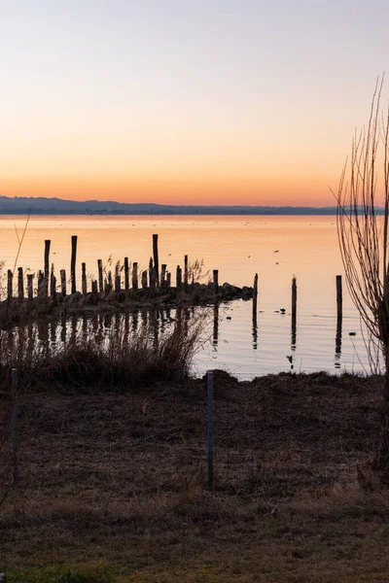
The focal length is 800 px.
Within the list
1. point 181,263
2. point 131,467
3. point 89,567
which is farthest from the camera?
point 181,263

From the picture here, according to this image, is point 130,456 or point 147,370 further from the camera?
point 147,370

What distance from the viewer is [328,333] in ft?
114

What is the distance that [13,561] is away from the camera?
6.42 m

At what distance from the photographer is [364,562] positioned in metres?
6.43

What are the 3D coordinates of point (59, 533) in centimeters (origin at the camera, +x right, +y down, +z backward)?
(-122, 219, -719)

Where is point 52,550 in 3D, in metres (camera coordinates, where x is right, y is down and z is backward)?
(-1.21, 2.20, -6.75)

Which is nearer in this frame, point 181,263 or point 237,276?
point 237,276

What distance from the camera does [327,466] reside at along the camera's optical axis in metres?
10.1

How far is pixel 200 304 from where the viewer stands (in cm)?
4222

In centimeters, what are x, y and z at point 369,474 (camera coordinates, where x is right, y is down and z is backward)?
(193, 203, -882)

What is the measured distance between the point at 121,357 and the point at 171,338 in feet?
3.94

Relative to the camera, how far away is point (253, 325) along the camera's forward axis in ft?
122

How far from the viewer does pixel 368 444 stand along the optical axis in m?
11.3

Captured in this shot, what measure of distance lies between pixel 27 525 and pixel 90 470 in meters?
2.23

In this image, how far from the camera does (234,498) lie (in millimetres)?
8414

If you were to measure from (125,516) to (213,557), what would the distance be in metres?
1.30

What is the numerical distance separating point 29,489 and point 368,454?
4.61 meters

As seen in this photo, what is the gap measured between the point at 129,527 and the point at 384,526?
2.37 m

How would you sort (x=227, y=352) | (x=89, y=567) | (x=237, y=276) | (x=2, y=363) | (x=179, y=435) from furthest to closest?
(x=237, y=276) > (x=227, y=352) > (x=2, y=363) > (x=179, y=435) > (x=89, y=567)

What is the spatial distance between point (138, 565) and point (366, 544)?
6.58 feet

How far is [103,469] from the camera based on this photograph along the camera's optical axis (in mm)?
9688

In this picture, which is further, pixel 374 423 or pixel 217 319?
pixel 217 319
